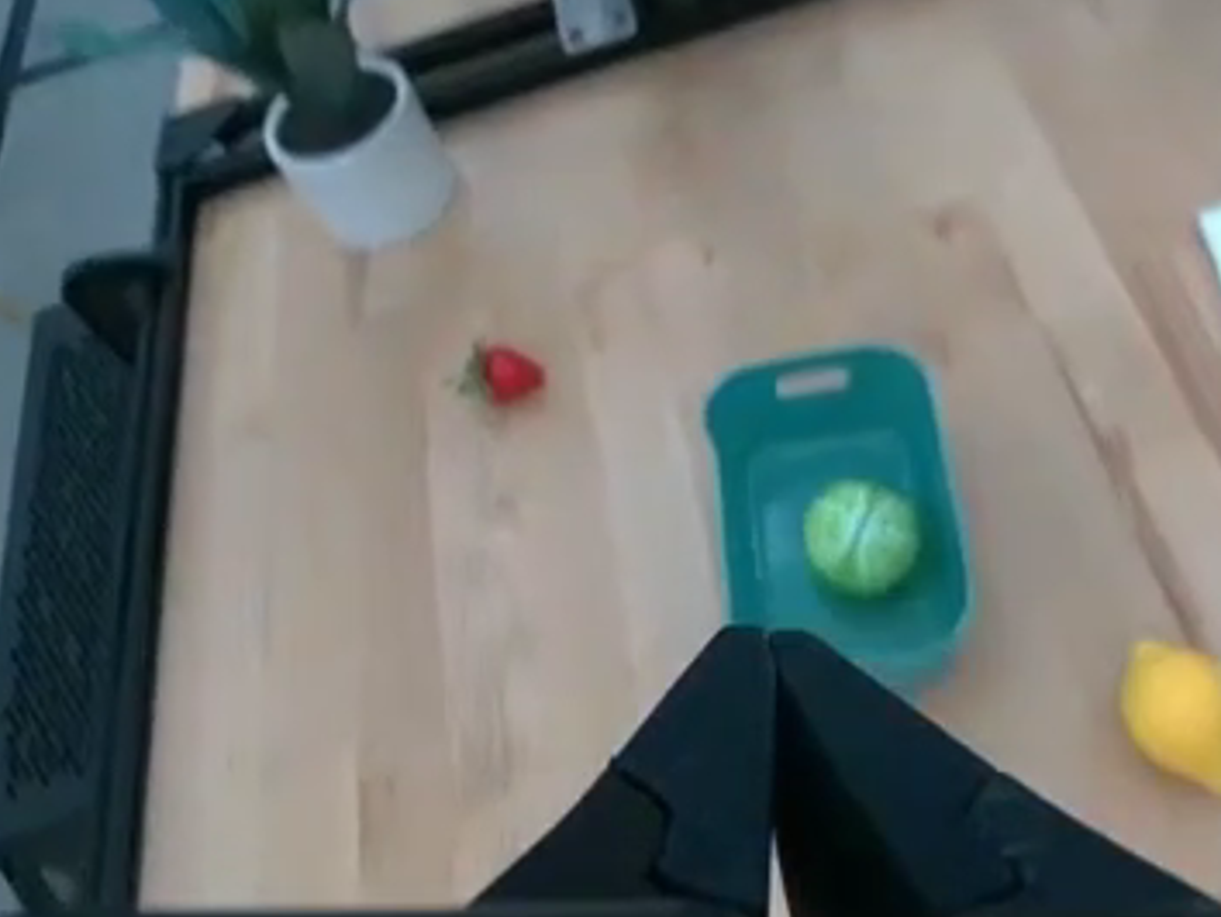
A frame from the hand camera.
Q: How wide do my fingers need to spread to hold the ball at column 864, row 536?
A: Around 49 millimeters across.
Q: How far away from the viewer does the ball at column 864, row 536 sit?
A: It's roughly 480 millimeters from the lens.
